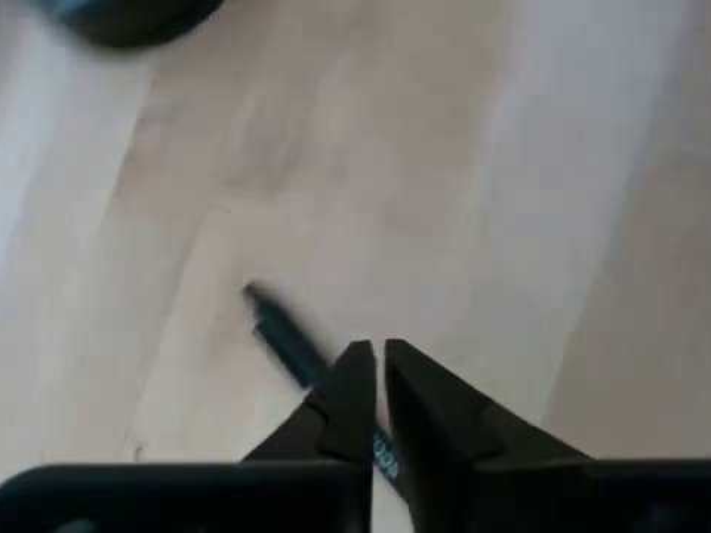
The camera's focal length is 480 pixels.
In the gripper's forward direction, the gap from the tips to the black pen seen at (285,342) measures 60 millimeters.
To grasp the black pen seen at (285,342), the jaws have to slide left.
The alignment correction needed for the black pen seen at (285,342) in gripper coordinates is 27 millimeters left and 29 millimeters down.
